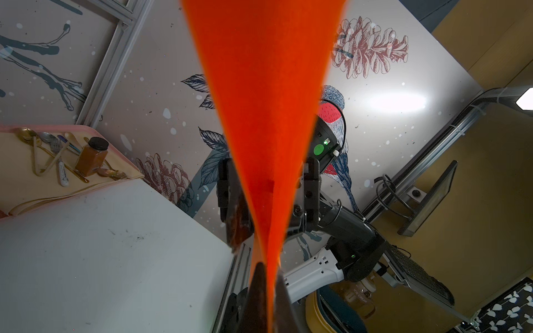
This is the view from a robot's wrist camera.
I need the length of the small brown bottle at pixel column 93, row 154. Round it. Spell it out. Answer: twelve centimetres
